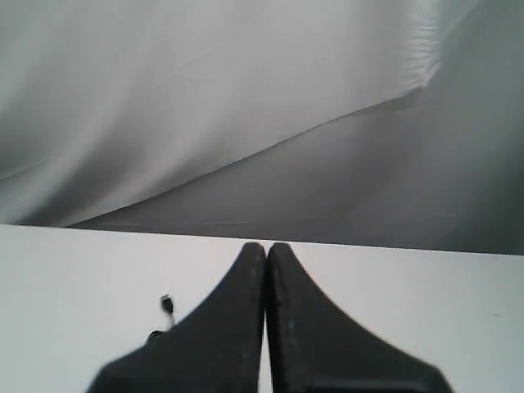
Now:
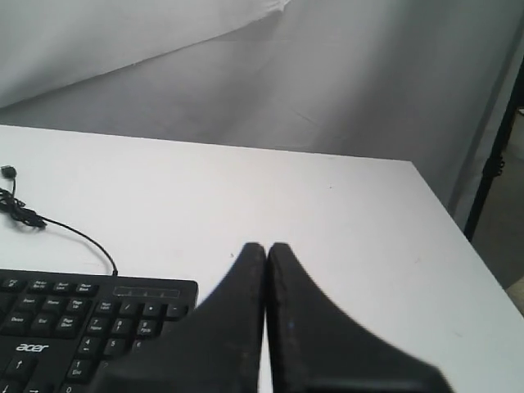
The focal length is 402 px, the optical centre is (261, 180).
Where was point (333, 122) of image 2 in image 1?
[493, 186]
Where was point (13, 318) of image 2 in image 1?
out of view
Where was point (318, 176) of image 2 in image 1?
[488, 291]
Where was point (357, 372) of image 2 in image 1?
on the gripper
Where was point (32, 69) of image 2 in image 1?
[180, 161]
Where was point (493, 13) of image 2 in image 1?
out of view
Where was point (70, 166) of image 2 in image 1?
hidden
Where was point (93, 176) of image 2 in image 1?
hidden
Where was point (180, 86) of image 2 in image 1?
[313, 163]
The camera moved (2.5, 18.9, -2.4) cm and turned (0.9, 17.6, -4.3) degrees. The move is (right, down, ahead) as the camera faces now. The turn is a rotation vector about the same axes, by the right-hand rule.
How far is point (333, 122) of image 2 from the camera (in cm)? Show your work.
In image 1: (493, 186)
Lens distortion: small
With the camera's turn undone = (493, 186) rotated by (-0.9, -17.6, 4.3) degrees = (348, 202)
Parallax in y = 202 - 122 = 80 px
Pixels from centre = 202 - 180 = 22 px
Depth = (focal length * move down - pixels from centre * move ahead) / parallax = (402 * 18.9 - 22 * (-2.4)) / 80 = (7597.8 - (-52.8)) / 80 = 7650.6 / 80 = 95.6 cm
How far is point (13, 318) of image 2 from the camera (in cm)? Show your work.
In image 1: out of view, so can't triangulate
Depth ≈ 34.0 cm
